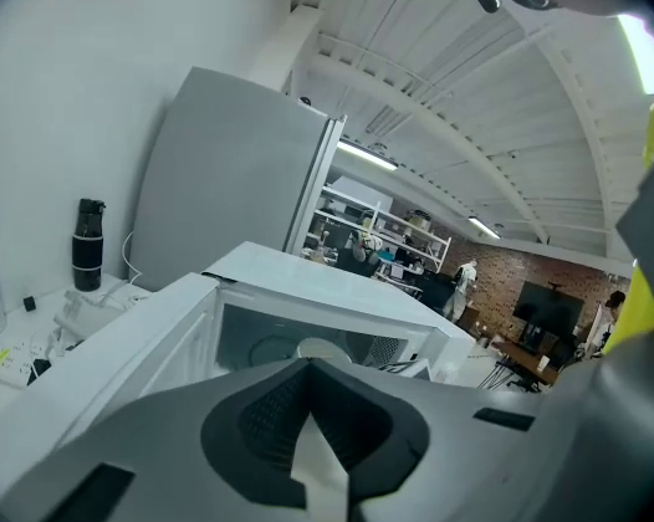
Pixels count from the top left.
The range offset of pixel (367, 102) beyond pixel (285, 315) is 6 ft.
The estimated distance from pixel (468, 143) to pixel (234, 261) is 10 ft.
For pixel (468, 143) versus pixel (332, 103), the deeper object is pixel (332, 103).
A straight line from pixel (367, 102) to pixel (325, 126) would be 7 ft long.
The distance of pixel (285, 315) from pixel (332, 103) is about 10 ft.
